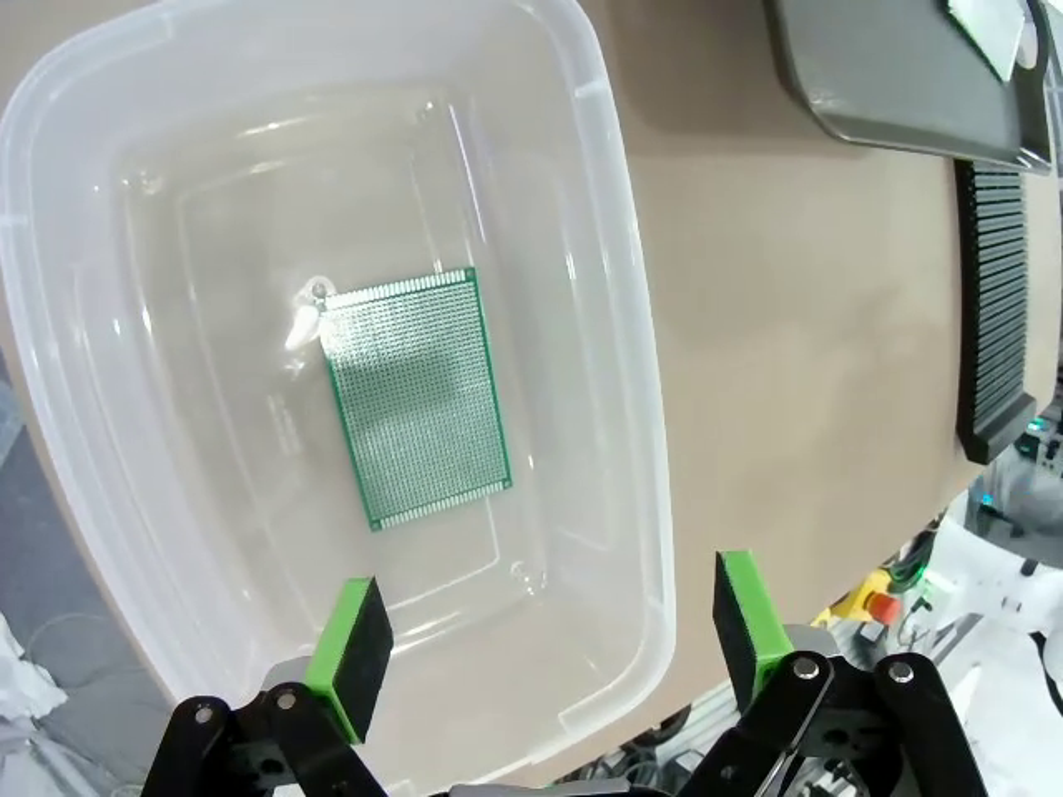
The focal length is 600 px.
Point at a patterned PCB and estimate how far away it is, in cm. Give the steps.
Pixel: (414, 397)
Endpoints: (387, 282), (454, 505)
Span in pixels = √((454 - 387)² + (505 - 282)²) = 233 px
Actual span ≈ 12.1 cm
Distance = focal length · actual span / span in pixels = 600 · 12.1 / 233 = 31.2 cm
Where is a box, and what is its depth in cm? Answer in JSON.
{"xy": [636, 417], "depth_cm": 24.7}
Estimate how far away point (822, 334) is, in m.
0.421
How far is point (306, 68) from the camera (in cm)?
23.5
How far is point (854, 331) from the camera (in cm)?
43.8
